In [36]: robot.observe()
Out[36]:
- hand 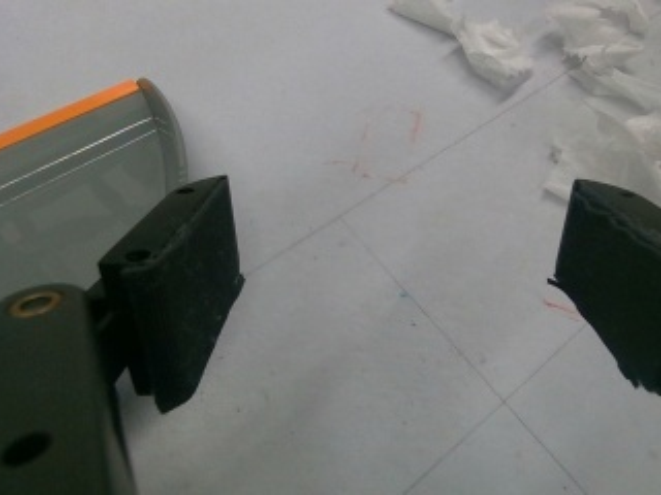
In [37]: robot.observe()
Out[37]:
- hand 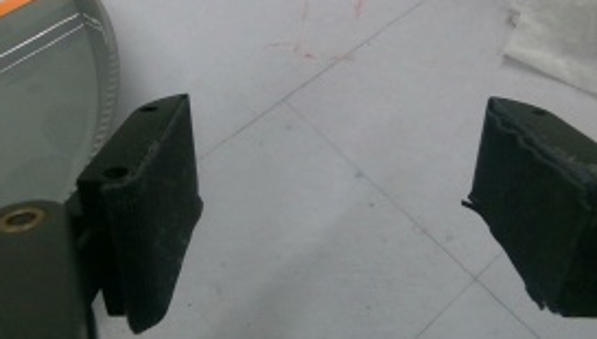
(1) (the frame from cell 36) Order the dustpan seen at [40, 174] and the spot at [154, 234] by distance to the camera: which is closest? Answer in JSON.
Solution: {"result": "spot at [154, 234]"}
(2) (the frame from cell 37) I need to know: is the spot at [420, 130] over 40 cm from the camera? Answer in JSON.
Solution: {"result": false}
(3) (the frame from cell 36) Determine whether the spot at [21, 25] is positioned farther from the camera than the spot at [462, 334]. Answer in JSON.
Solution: {"result": true}
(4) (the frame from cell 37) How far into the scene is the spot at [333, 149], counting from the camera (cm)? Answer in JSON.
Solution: {"result_cm": 17.0}
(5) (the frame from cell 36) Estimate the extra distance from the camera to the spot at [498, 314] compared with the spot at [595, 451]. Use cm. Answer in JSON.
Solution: {"result_cm": 2.5}
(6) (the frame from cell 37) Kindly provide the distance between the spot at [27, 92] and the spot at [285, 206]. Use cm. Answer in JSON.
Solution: {"result_cm": 11.6}
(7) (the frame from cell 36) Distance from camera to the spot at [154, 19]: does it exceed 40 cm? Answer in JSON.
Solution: {"result": false}
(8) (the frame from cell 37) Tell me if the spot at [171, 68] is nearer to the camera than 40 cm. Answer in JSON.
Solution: {"result": true}
